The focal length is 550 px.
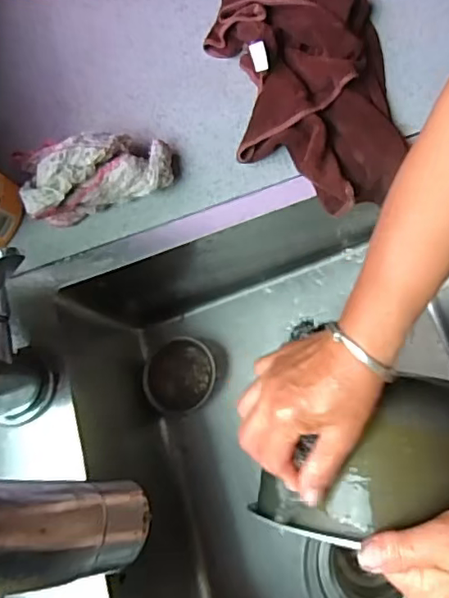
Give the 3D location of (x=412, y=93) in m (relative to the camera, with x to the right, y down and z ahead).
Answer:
(0.178, -0.194, 0.471)

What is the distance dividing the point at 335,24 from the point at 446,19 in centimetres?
13.0

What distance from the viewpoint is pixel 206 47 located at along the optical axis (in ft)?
1.643

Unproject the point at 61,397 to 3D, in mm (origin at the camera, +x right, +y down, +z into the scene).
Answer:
(-123, 65, 484)

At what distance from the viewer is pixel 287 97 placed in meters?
0.452

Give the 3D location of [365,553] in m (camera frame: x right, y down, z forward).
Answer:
(0.097, 0.156, 0.411)

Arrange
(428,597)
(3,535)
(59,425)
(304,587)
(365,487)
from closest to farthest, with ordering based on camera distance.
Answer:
(3,535) → (428,597) → (365,487) → (59,425) → (304,587)

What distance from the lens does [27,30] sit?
0.539m

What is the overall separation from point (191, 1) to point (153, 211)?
0.233 m

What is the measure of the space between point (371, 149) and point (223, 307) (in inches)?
11.48

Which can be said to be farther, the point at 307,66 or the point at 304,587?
the point at 304,587

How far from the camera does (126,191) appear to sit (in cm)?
46.5

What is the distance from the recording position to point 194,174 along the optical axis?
1.610 feet

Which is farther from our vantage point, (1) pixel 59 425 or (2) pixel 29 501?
(1) pixel 59 425

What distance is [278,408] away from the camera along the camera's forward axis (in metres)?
0.416

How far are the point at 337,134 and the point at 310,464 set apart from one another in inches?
10.18

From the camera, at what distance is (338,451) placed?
415mm

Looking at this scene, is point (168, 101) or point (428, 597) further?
point (168, 101)

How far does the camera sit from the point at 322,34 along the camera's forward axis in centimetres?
44.6

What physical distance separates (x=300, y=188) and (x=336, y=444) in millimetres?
203

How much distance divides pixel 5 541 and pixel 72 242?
14.30 inches

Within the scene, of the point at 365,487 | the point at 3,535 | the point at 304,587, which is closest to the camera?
the point at 3,535

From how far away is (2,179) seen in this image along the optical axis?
18.31 inches
